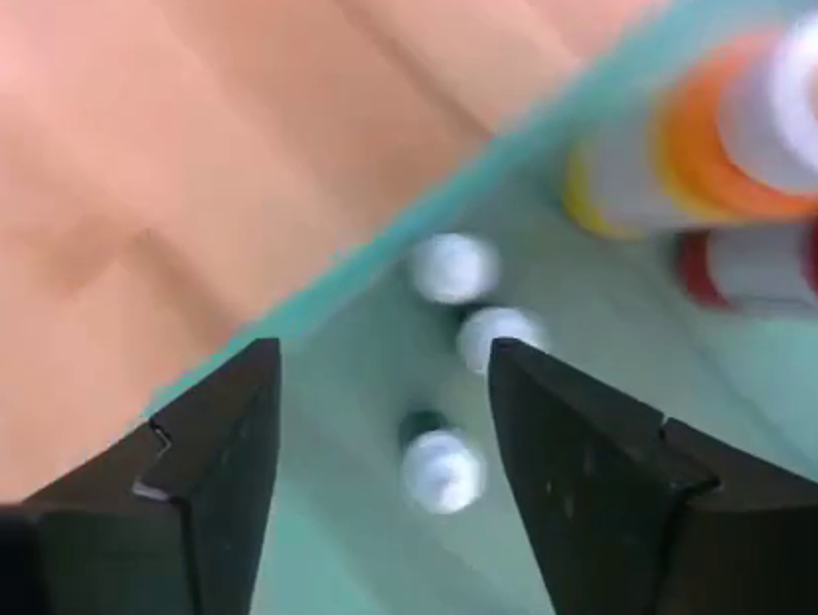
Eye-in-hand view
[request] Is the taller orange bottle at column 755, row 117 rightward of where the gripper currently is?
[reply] yes
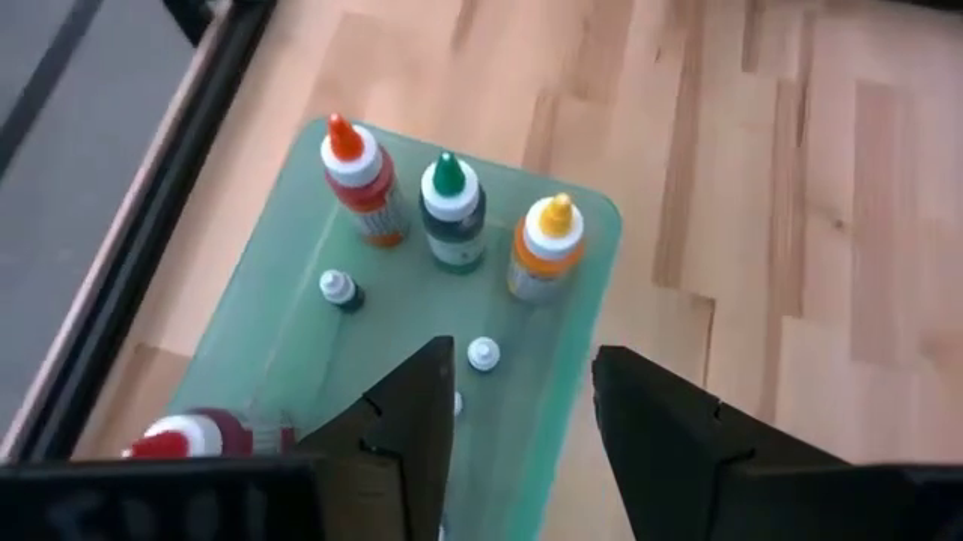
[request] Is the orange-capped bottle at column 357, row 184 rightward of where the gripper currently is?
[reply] no
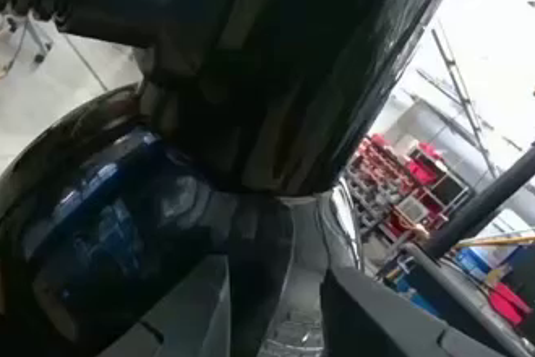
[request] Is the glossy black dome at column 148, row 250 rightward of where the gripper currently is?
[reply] no
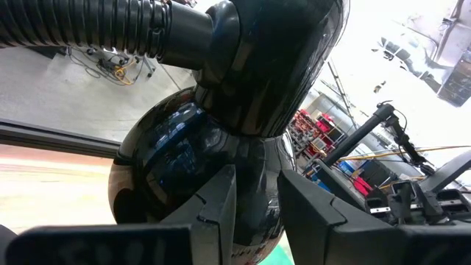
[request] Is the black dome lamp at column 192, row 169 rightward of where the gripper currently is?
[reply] no
